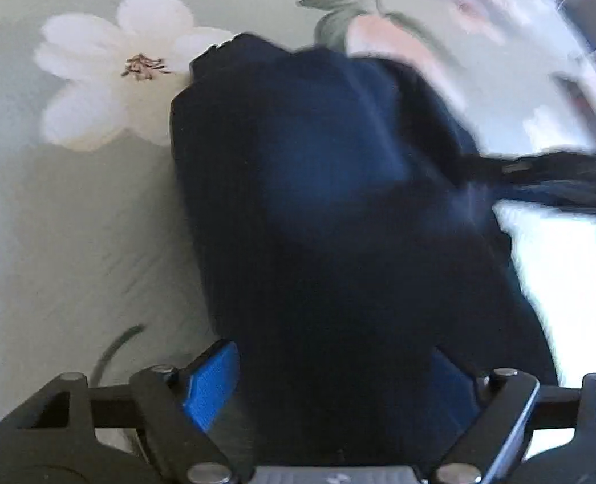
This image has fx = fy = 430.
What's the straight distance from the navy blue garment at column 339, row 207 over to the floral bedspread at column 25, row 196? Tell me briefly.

It's about 20 cm.

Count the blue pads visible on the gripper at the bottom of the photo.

There are two blue pads.

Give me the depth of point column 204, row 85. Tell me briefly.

Looks like 23 cm.

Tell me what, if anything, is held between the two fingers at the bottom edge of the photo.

The fingers are open on either side of the dark cloth and don't appear to be gripping anything.

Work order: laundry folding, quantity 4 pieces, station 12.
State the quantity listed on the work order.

The quantity listed is 4 pieces.

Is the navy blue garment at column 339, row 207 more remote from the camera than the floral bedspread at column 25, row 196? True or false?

false

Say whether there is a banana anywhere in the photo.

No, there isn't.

